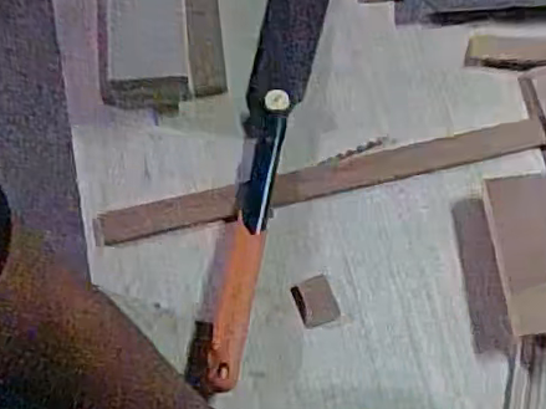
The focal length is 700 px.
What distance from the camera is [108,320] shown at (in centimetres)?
68.1

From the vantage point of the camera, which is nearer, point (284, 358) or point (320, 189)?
point (284, 358)

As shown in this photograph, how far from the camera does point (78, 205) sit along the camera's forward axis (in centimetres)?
71.5

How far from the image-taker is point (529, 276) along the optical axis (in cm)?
66.0

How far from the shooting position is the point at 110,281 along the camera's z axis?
690mm

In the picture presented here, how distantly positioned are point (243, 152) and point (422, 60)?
0.232 metres

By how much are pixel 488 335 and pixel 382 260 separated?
4.81 inches

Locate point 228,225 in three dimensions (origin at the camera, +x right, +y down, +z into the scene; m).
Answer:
(-0.045, 0.021, 0.697)

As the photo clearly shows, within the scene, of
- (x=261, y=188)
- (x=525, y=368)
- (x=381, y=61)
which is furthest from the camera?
(x=381, y=61)

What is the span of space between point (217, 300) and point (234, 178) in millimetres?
129

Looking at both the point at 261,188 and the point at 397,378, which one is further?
the point at 261,188

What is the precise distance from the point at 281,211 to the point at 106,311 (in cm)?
19.9

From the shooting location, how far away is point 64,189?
2.373 feet

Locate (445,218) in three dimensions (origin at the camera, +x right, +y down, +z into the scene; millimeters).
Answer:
(174, 14, 697)

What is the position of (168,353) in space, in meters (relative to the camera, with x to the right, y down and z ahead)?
(-0.099, 0.142, 0.663)

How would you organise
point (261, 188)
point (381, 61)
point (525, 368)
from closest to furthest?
1. point (525, 368)
2. point (261, 188)
3. point (381, 61)

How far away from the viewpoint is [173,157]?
0.734 metres

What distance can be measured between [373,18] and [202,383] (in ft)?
1.481

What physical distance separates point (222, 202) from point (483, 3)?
0.374m

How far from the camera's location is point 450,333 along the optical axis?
0.655 meters

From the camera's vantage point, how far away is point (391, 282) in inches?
26.71

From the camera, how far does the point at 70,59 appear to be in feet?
2.486
